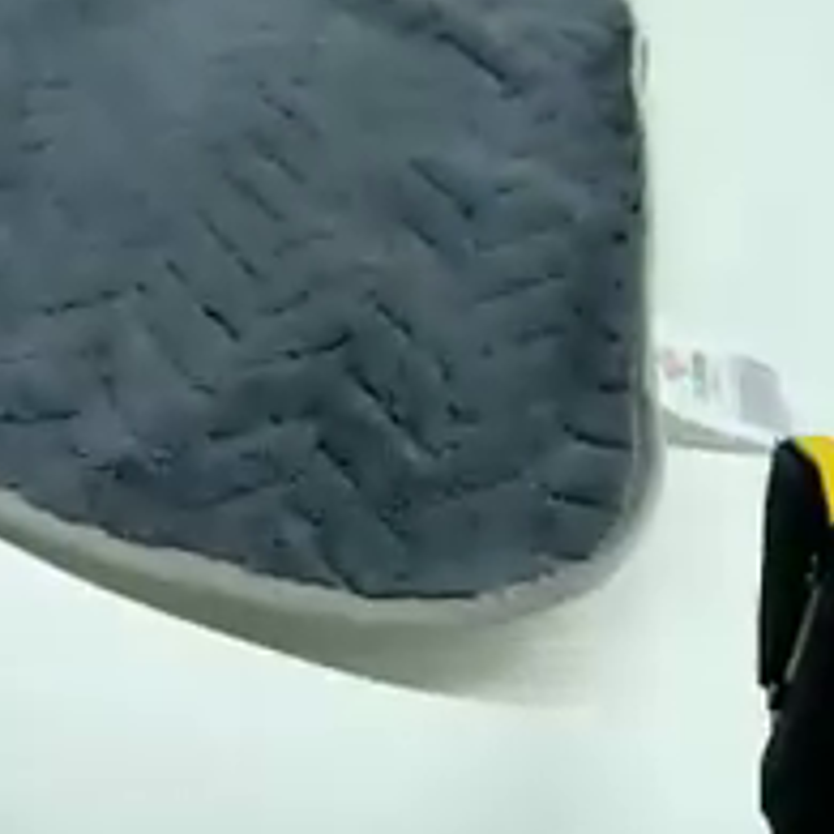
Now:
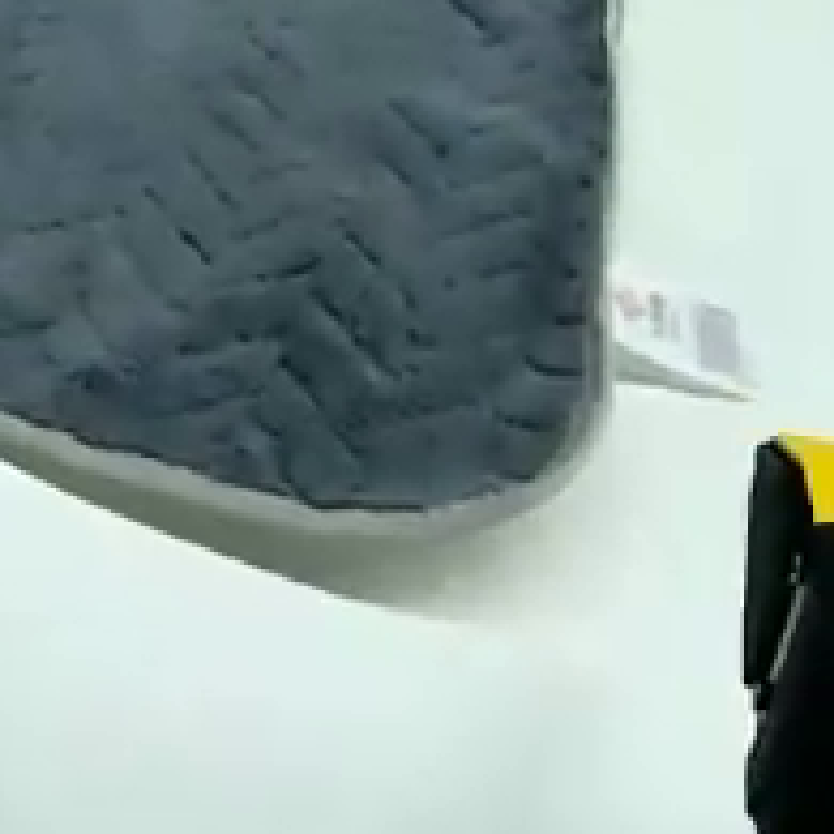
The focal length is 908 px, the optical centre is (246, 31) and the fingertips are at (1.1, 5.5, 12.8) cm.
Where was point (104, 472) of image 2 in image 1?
[139, 568]
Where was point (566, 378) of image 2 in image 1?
[612, 448]
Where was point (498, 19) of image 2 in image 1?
[518, 70]
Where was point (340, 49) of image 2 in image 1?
[357, 107]
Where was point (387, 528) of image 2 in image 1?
[437, 616]
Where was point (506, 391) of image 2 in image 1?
[550, 462]
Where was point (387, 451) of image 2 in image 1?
[432, 533]
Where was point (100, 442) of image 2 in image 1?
[134, 537]
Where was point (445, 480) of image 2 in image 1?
[494, 562]
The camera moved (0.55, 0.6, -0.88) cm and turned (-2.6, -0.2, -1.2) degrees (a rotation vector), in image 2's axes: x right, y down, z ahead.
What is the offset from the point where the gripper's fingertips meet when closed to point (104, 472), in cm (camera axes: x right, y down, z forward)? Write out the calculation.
In image 1: (139, 568)
Lens distortion: too large to triangulate
Depth by eye ≈ 15.5 cm
Right of the camera ≈ -2.7 cm
Down from the camera ≈ 8.3 cm
Offset = (right, down, depth) − fingertips = (-2.7, 8.3, 15.5) − (1.1, 5.5, 12.8) = (-3.8, 2.8, 2.7) cm
Is that point where the fingertips would close? no
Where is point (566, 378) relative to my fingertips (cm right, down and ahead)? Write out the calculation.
In image 1: (612, 448)
Lens distortion: too large to triangulate
Depth by eye ≈ 17.0 cm
Right of the camera ≈ 6.6 cm
Down from the camera ≈ 7.2 cm
Offset = (right, down, depth) − fingertips = (6.6, 7.2, 17.0) − (1.1, 5.5, 12.8) = (5.5, 1.7, 4.2) cm
Is that point where the fingertips would close? no
